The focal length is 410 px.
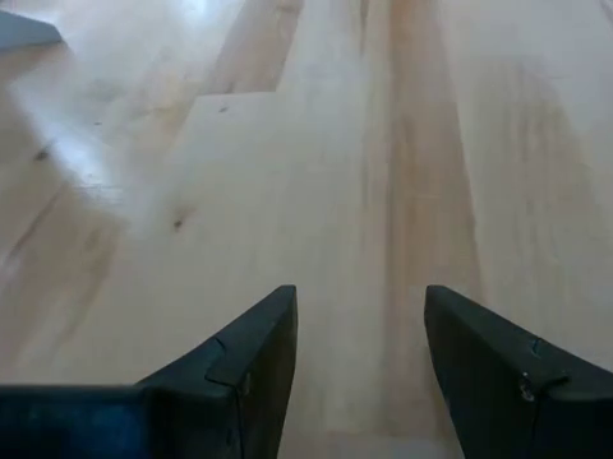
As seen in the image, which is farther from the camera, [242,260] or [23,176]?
[23,176]

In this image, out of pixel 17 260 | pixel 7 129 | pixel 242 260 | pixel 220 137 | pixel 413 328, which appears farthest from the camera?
pixel 7 129

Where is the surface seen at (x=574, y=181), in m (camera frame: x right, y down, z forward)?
(0.096, -0.017, 0.143)

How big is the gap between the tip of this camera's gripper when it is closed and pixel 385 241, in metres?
0.038

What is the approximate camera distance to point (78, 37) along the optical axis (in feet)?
1.013

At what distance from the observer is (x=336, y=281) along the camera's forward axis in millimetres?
135

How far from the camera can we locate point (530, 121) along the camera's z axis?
0.546 ft

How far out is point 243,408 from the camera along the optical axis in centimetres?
6.0

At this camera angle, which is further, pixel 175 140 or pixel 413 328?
pixel 175 140

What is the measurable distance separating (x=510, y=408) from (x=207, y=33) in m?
0.280

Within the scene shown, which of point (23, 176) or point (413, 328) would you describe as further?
point (23, 176)

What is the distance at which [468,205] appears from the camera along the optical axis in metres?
0.144

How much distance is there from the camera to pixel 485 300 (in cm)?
12.0

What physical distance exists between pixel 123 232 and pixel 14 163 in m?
0.094

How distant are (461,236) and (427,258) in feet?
0.048

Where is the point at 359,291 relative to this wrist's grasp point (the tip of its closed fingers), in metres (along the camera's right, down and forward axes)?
(0.001, 0.000, 0.022)

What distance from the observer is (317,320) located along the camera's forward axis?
0.417ft

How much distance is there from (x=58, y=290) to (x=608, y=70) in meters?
0.247

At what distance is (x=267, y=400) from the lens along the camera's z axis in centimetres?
7.3

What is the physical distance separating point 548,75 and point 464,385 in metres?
0.166

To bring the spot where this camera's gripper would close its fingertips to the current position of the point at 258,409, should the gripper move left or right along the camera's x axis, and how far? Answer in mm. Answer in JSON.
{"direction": "left", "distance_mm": 24}

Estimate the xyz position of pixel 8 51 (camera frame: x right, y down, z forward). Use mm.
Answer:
(-217, -130, 313)

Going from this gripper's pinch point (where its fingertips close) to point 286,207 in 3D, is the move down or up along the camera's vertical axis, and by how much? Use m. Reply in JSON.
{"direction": "up", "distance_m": 0.029}

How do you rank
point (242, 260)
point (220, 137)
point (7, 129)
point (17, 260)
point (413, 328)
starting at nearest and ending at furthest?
point (413, 328)
point (242, 260)
point (17, 260)
point (220, 137)
point (7, 129)

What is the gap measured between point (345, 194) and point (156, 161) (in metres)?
0.093

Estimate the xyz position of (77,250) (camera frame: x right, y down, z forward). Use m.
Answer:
(-0.089, 0.008, 0.166)

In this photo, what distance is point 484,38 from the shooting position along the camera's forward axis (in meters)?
0.214
